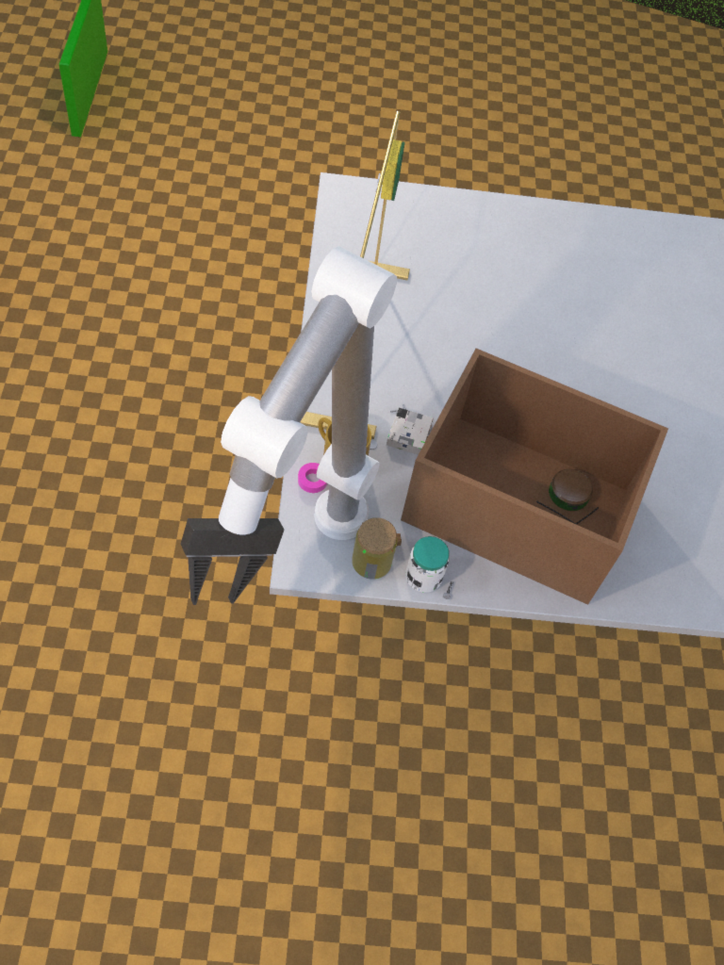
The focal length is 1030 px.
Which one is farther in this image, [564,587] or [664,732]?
[664,732]

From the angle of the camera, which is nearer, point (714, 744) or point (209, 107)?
point (714, 744)

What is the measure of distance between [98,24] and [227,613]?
7.751ft

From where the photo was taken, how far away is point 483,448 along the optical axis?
7.126 feet

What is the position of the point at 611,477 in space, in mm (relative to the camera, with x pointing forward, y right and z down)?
(2138, 516, -11)

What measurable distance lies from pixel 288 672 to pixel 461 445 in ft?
2.956

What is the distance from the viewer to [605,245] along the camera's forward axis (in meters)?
2.531

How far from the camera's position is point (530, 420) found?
211.1 centimetres

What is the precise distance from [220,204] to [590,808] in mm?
2328

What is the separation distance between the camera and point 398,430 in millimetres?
2148

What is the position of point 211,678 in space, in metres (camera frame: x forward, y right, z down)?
(2.703, -0.393, 0.511)

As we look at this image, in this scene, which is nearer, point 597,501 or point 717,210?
point 597,501

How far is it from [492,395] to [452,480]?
302mm

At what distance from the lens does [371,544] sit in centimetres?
189.8

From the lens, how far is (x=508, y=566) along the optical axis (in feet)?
6.630

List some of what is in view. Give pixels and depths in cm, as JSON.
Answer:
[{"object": "jar", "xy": [427, 564], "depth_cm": 189.9}]

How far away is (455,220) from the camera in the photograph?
2.530m

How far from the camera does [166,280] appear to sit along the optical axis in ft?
11.203
